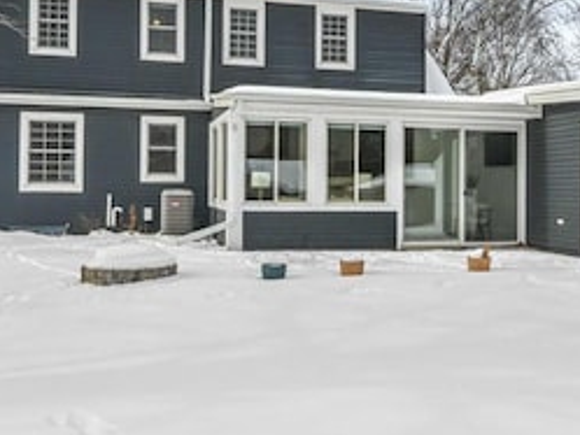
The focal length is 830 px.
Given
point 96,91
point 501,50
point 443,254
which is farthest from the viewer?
point 501,50

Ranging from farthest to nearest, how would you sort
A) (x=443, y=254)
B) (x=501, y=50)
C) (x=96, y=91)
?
(x=501, y=50) > (x=96, y=91) > (x=443, y=254)

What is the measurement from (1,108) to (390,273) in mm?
7964

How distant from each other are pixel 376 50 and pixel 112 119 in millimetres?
5233

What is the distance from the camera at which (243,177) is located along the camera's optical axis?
480 inches

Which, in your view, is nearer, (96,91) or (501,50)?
(96,91)

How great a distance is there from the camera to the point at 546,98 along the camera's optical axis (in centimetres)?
1223

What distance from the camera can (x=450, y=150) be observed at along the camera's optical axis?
13.1 metres

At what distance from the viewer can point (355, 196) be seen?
41.4 feet

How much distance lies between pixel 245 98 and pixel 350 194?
216cm

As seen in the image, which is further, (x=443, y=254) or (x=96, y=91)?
(x=96, y=91)

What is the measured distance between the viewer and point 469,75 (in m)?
24.8

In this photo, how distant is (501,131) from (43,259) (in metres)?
7.13

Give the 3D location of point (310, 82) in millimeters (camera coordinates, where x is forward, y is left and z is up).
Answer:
(15738, -415, 2591)

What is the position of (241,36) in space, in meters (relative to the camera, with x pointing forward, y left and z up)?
(15.48, 0.90, 3.42)

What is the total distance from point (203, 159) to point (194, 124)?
654 millimetres

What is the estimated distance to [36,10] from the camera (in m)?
14.5

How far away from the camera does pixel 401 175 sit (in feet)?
41.8

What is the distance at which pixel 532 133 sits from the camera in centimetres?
1296

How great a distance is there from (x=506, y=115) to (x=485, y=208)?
155cm

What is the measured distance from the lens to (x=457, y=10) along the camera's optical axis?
80.8 feet

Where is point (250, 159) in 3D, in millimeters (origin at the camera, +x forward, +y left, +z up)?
(12288, 569, 875)
